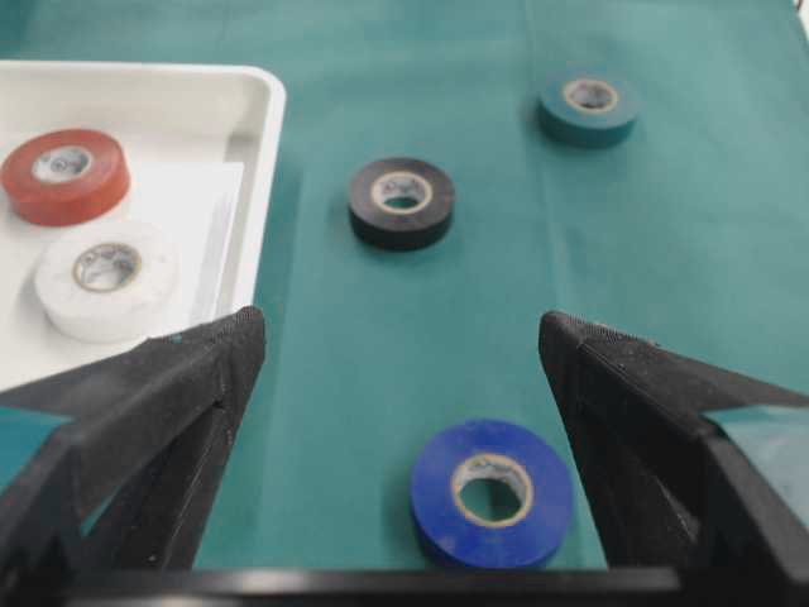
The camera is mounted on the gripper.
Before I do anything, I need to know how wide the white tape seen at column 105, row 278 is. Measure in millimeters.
75

